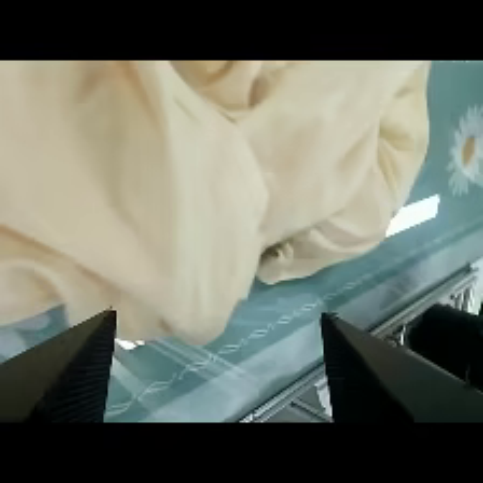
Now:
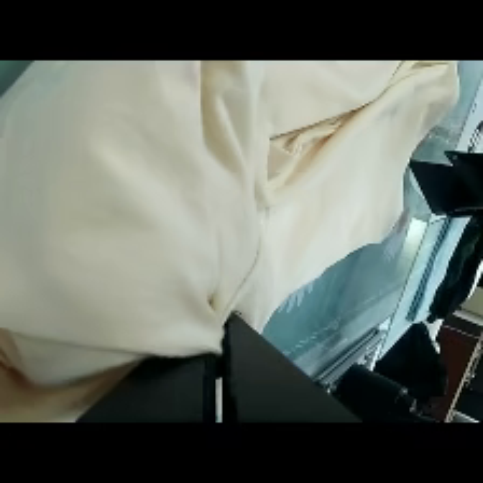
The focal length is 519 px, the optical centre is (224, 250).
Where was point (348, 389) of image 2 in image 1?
[432, 331]
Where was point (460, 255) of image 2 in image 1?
out of view
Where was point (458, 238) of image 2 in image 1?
out of view
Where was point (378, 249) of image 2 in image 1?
[436, 179]
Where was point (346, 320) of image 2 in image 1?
[412, 259]
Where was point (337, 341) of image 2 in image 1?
[407, 282]
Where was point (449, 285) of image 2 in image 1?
out of view
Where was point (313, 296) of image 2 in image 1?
hidden
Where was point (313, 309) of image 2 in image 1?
hidden
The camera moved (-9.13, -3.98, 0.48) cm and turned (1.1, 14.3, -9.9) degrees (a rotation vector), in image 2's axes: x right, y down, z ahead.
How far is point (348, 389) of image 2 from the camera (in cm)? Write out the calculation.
In image 1: (432, 331)
Lens distortion: small
Without the rotation = (432, 331) rotated by (-1.1, -14.3, 9.9) degrees = (277, 358)
Shift in x = 277 - 348 = -71 px
Pixels from centre = 277 - 224 = 53 px
Depth = (focal length × move right - pixels from centre × move ahead) / shift = (519 × (-9.13) - 53 × 0.48) / (-71) = (-4738.47 - 25.44) / (-71) = -4763.91 / (-71) = 67.1 cm
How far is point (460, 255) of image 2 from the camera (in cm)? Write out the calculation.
In image 1: out of view, so can't triangulate
Depth ≈ 123.2 cm
